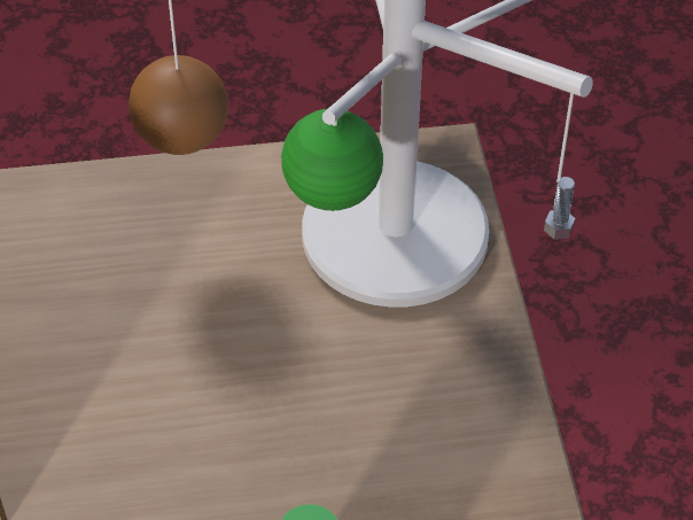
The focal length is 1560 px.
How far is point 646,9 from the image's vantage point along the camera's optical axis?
8.545 feet

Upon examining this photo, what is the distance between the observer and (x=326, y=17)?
101.87 inches

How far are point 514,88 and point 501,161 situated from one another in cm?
16.2

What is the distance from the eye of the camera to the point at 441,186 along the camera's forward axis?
106.7 centimetres

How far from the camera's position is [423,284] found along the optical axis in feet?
3.319

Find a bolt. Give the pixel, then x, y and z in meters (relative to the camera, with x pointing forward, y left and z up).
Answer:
(560, 215), at (0.911, -0.125, 0.026)

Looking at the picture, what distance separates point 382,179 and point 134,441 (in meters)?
0.228

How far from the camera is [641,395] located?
2096mm

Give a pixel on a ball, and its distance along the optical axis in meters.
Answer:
[178,105], 0.951 meters

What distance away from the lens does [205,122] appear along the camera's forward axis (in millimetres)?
961

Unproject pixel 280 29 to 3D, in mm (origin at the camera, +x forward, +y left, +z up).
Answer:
(2569, 108, 378)

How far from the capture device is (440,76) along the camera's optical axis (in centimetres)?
249.8

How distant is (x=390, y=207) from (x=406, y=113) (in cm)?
8.6

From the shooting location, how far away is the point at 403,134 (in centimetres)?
96.5

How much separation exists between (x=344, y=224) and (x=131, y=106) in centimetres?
16.8

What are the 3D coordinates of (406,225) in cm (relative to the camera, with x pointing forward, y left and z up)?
(103.2, -4.0, 2.3)
